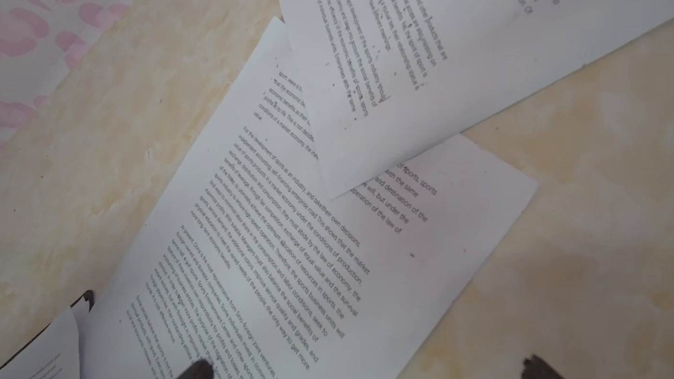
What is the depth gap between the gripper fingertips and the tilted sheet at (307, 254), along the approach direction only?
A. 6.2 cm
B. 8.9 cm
B

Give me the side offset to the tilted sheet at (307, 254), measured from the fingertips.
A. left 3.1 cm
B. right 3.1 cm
A

